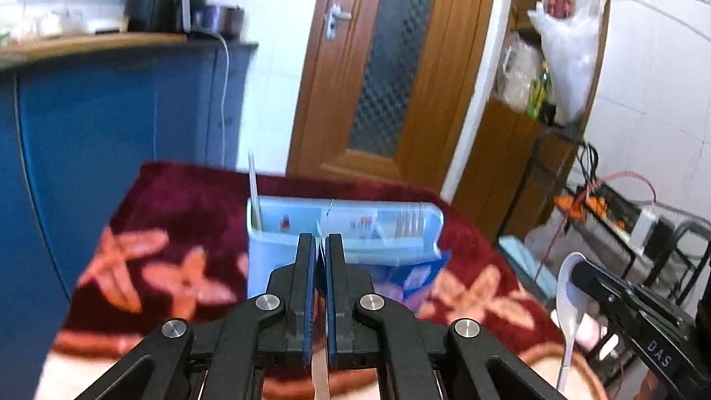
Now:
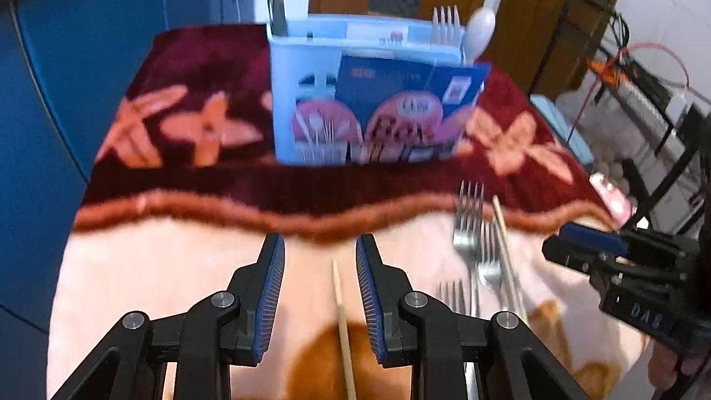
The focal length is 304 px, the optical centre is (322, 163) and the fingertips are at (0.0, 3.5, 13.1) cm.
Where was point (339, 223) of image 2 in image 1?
[301, 388]
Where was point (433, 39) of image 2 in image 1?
[398, 229]
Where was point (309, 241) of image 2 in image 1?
out of view
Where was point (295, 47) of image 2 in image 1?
[269, 244]
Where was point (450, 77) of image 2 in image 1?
[411, 269]
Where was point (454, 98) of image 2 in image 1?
[415, 283]
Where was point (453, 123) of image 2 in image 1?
[414, 299]
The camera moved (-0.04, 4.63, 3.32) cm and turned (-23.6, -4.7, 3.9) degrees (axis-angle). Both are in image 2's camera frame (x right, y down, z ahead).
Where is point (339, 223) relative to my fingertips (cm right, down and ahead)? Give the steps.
Same point in image 1: (301, 388)
Lens distortion: too large to triangulate
Depth: about 22.2 cm
Right of the camera = (x - centre x) * depth / focal length = (339 - 322) * 22.2 / 304 = 1.2 cm
Down from the camera = (y - centre y) * depth / focal length = (223 - 163) * 22.2 / 304 = 4.4 cm
From the fingertips = (right, down, depth) - fingertips = (1.2, 4.4, 22.2) - (0.0, 3.5, 13.1) = (1.2, 0.9, 9.1) cm
Between the fingers? no
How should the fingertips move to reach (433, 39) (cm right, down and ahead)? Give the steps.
Same point in image 1: (398, 229)
Lens distortion: too large to triangulate
Depth: about 26.3 cm
Right of the camera: about 10.7 cm
Down from the camera: about -12.0 cm
From the fingertips = (right, down, depth) - fingertips = (10.7, -12.0, 26.3) - (0.0, 3.5, 13.1) = (10.7, -15.5, 13.2) cm
Between the fingers? no
